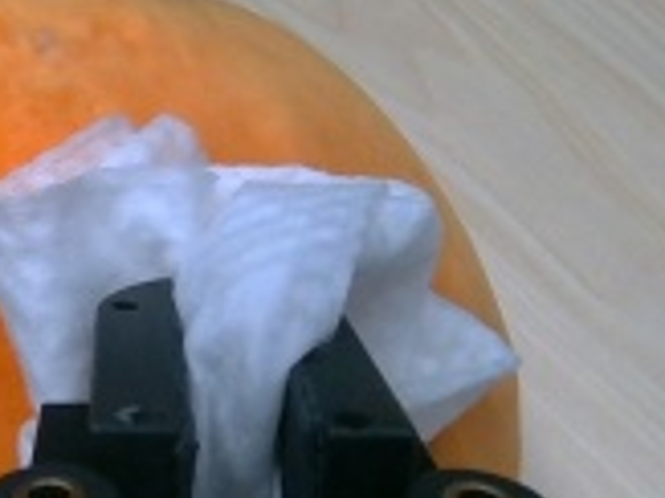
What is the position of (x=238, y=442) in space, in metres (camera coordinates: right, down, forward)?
(-0.009, 0.018, 0.083)

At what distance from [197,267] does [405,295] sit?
0.028 metres

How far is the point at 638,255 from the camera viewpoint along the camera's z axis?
240mm

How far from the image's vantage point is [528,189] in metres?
0.249

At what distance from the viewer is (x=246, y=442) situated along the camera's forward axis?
8.3 cm

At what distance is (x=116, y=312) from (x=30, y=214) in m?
0.015

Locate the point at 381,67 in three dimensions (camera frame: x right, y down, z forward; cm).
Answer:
(1.3, -5.3, 27.3)

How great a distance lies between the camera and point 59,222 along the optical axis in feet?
0.292

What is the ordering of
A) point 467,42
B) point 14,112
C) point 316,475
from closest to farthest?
point 316,475 < point 14,112 < point 467,42

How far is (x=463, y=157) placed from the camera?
9.99 inches

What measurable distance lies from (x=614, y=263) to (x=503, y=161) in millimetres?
39

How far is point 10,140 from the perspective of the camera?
10.0 centimetres

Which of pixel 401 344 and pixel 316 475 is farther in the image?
pixel 401 344

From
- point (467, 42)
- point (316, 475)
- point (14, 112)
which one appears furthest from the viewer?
point (467, 42)

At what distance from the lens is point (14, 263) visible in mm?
86

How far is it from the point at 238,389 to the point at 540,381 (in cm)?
14.3

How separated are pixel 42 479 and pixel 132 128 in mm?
51

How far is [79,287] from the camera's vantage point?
0.286 ft

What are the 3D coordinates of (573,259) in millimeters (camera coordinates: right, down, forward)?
(57, 3, 237)

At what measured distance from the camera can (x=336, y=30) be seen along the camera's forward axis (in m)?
0.281

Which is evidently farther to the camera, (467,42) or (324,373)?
(467,42)
